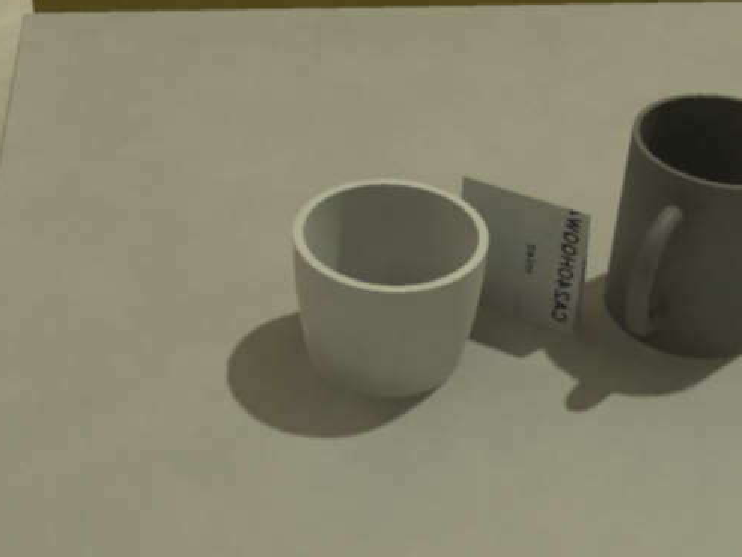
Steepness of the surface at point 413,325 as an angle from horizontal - 86°
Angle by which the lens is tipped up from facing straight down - 53°
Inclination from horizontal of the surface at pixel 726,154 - 90°
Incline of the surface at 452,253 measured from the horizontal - 85°
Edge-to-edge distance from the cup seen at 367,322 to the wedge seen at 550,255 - 0.5 in
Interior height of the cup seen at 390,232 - 2.4 in
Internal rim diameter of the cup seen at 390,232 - 3.2 in
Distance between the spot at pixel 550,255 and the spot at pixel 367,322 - 4.3 in
